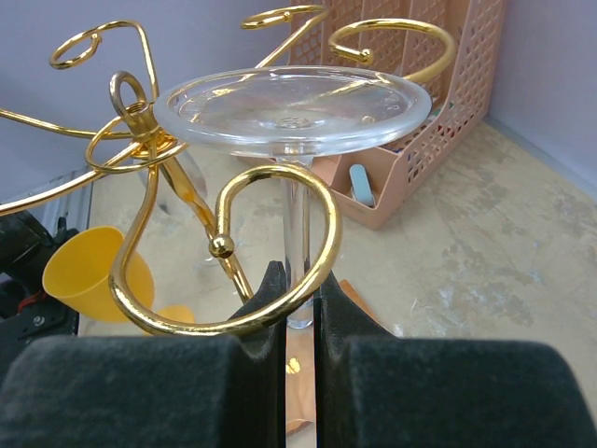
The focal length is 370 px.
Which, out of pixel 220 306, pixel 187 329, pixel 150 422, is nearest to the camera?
pixel 150 422

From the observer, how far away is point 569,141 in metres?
0.509

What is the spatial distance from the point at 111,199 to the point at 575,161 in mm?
773

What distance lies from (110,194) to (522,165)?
71.7 centimetres

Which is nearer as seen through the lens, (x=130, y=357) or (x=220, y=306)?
(x=130, y=357)

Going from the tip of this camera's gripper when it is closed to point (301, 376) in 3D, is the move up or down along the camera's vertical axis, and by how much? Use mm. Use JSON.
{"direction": "down", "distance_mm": 136}

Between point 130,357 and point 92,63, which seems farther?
point 92,63

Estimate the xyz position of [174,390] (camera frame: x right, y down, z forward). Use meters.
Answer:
(-0.011, 0.014, 0.032)

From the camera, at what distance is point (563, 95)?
0.490 m

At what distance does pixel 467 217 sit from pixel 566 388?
1.635 ft

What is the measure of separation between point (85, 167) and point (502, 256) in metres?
0.803

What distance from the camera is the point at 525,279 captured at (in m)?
0.415

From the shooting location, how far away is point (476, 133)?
594 millimetres

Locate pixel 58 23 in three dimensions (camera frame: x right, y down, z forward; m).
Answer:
(-0.406, -0.338, 0.596)

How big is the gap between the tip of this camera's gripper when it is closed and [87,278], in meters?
0.329

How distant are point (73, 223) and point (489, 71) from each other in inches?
29.56

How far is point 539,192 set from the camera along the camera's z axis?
491mm

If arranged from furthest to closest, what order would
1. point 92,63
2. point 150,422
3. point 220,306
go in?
point 92,63, point 220,306, point 150,422

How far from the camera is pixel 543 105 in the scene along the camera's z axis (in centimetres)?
52.7

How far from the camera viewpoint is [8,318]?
0.527 m

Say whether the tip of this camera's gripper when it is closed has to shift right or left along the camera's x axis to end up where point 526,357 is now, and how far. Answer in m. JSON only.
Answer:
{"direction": "right", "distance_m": 0.022}

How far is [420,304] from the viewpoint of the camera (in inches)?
16.66

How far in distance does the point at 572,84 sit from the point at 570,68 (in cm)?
2.0

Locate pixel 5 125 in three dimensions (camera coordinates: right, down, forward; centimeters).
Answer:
(-55.9, -19.3, 67.5)

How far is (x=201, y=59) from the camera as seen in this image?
0.698 metres

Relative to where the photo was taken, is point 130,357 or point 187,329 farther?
point 187,329

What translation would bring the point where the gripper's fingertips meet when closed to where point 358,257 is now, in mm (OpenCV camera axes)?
(72, 21, 335)
